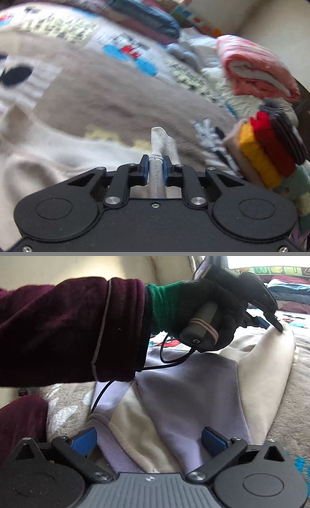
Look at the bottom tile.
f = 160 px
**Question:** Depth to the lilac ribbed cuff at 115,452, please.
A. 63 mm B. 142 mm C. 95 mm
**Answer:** B

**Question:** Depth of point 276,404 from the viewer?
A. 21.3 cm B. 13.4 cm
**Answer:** B

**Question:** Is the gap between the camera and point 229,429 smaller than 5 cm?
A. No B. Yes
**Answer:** A

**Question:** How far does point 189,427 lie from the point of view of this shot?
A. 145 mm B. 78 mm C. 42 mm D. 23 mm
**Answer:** A

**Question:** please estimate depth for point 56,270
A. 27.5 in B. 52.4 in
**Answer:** B

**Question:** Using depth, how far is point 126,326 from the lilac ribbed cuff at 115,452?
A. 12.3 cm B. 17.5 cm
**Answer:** A

